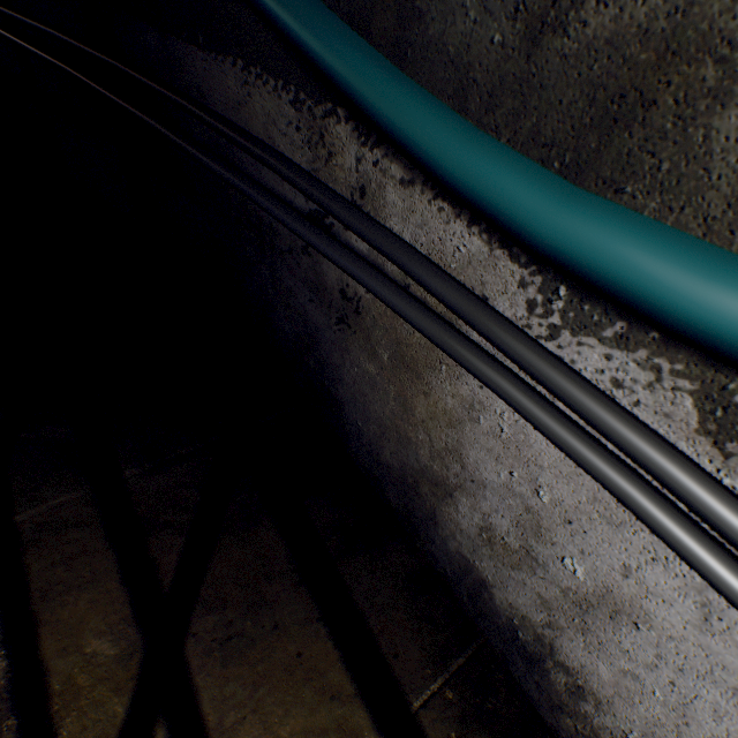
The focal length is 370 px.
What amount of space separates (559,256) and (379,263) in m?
0.66

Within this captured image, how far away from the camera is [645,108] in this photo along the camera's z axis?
1.85 feet

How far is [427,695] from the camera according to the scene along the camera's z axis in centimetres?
126

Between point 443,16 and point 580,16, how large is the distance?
0.29m

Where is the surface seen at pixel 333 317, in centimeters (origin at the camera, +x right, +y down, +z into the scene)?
(-14, -21, 152)

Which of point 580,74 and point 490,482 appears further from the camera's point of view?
point 490,482

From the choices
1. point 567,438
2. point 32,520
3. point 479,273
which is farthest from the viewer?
point 32,520

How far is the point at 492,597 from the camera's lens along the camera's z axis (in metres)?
1.31

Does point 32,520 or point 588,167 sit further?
point 32,520

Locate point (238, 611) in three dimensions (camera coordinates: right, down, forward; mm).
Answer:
(-464, 861, 1309)

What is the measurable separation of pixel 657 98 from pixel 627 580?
98 cm

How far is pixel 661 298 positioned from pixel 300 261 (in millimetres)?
1271

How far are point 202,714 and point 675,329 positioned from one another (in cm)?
156

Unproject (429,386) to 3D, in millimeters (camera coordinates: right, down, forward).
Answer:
(196, 58, 1197)

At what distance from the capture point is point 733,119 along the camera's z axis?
50cm

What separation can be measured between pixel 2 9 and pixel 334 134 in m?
2.27

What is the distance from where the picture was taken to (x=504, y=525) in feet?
3.74

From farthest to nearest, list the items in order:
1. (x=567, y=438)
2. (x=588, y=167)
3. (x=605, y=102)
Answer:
(x=567, y=438) → (x=588, y=167) → (x=605, y=102)

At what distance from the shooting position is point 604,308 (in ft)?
2.33

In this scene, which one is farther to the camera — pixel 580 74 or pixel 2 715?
pixel 2 715

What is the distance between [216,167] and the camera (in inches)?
52.1

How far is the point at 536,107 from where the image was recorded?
0.68 m

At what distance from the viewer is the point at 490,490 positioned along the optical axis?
44.8 inches
